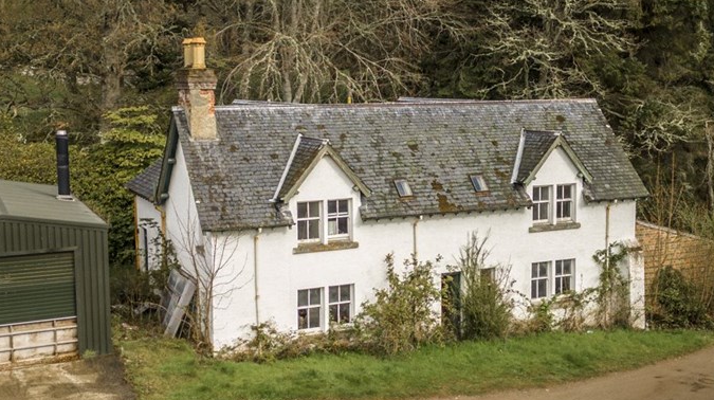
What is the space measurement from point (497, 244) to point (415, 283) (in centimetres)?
305

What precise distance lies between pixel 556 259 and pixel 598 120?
5209mm

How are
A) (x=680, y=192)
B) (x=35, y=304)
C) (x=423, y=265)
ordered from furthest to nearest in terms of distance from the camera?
(x=680, y=192), (x=423, y=265), (x=35, y=304)

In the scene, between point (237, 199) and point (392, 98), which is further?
point (392, 98)

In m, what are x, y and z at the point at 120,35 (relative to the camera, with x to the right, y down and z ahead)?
(-9.09, -6.36, 31.01)

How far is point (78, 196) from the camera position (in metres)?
27.1

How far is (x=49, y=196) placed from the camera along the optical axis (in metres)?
21.3

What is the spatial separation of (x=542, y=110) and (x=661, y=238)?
585 cm

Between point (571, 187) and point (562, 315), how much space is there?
12.4ft

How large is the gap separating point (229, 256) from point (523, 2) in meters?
20.2

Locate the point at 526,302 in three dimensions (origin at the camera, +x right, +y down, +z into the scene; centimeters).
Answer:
(487, 292, 2274)

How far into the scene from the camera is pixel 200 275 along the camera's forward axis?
65.2 feet

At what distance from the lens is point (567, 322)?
2302cm

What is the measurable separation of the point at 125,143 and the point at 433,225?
492 inches

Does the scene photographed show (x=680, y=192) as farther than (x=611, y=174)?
Yes

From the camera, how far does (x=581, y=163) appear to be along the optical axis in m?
22.9

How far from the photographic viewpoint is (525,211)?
22.5m

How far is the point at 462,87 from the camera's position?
34.7 m

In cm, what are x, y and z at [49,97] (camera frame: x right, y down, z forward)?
(-1259, -423, 3342)

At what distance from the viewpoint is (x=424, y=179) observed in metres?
21.9

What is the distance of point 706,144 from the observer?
34936 mm

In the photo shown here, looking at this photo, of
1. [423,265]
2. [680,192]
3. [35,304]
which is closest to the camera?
[35,304]

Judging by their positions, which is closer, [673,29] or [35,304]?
[35,304]
